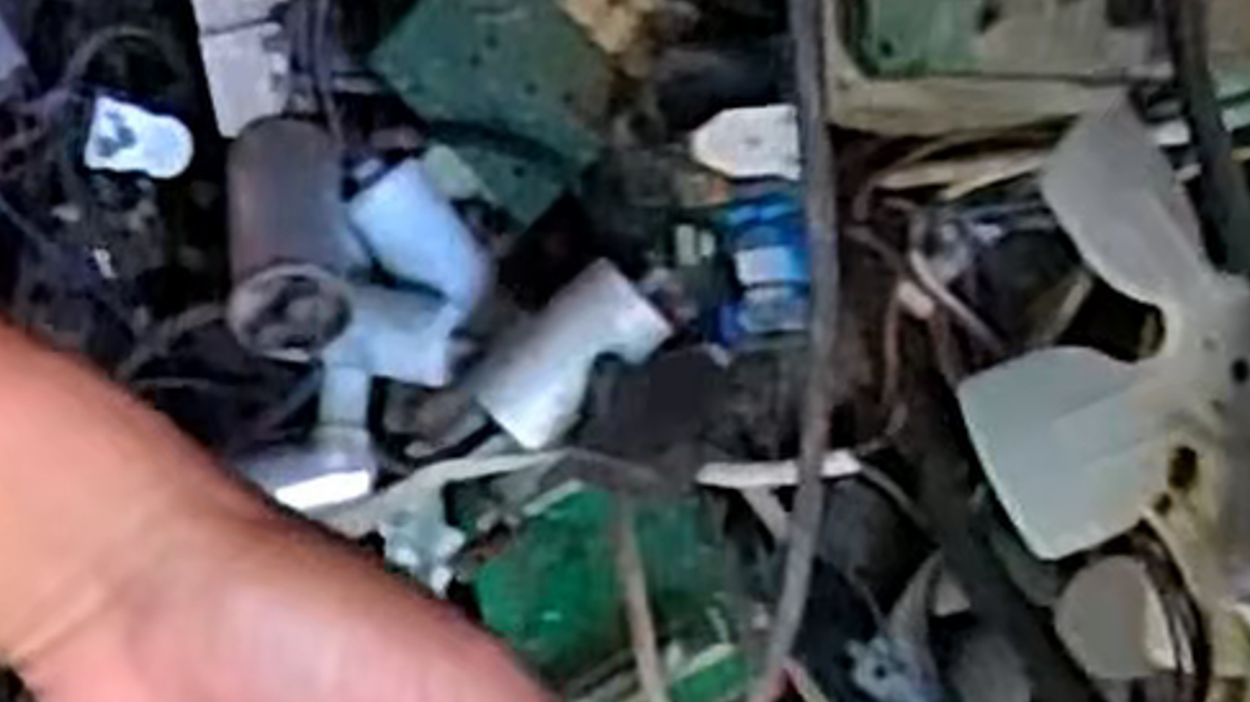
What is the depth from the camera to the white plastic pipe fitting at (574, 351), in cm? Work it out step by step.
Edges: (493, 428), (643, 285)
Actual span across the view ≈ 6.3 cm
Span in pixels = √((643 − 493)² + (428 − 285)²) = 207 px
Focal length ≈ 2020 px
Depth = focal length × actual span / span in pixels = 2020 × 6.3 / 207 = 61.5 cm
